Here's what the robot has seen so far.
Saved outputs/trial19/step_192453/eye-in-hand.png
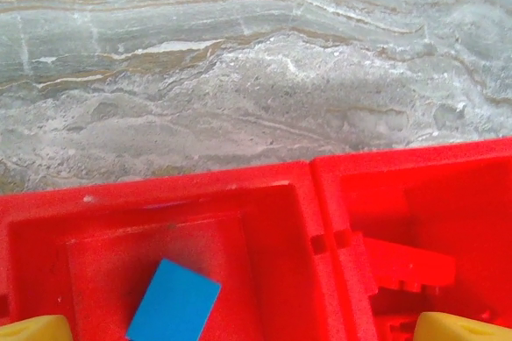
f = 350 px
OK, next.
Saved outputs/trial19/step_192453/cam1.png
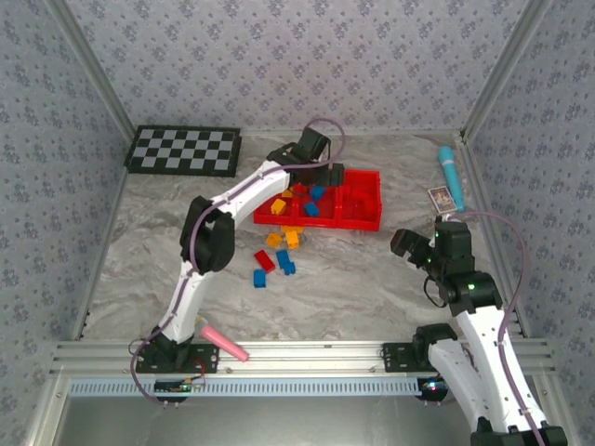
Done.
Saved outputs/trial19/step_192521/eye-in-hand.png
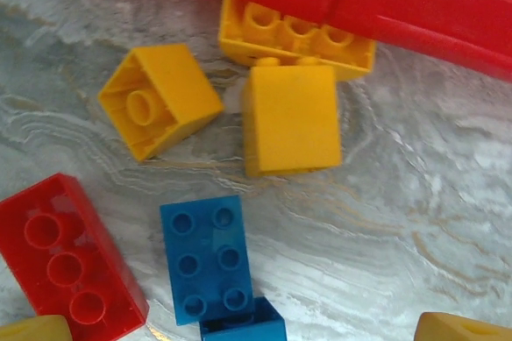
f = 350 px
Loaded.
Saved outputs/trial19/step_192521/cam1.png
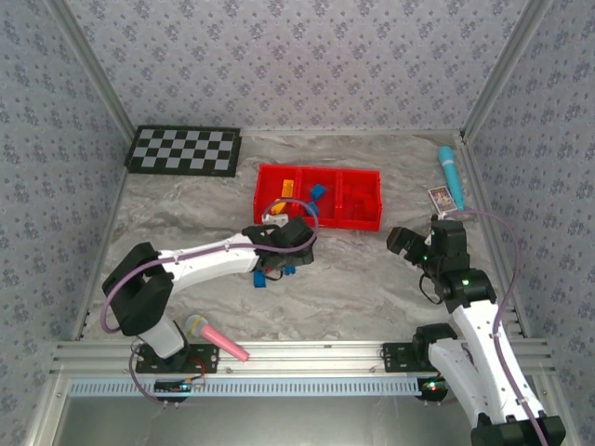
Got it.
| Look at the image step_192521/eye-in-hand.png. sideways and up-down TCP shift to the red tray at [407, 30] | Right by 6.3cm, then up by 7.6cm |
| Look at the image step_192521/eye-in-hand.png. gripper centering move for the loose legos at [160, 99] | Left by 3.0cm, then up by 5.2cm |
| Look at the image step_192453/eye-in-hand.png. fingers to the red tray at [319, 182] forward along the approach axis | 6.0cm |
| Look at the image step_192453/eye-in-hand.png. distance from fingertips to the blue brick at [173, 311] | 7.3cm |
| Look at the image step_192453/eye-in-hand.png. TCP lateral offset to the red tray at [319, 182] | Right by 3.2cm |
